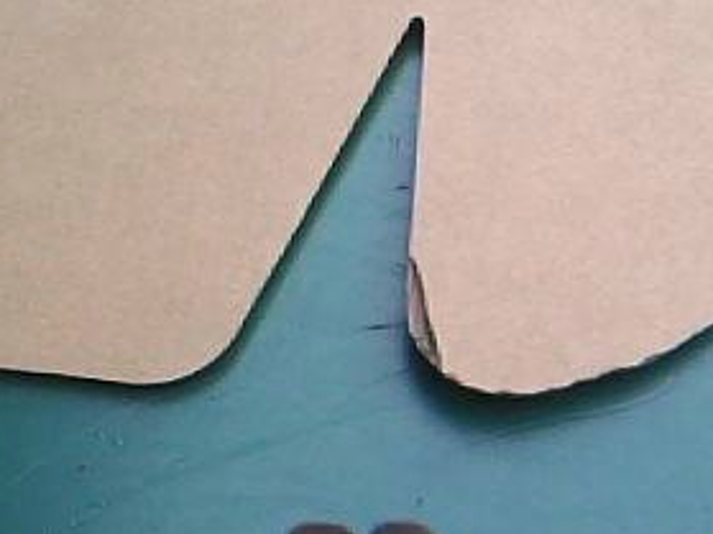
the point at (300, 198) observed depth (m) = 0.268
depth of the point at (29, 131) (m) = 0.277
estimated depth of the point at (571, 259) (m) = 0.264
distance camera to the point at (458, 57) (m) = 0.287
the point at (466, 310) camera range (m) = 0.259
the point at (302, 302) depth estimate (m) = 0.261
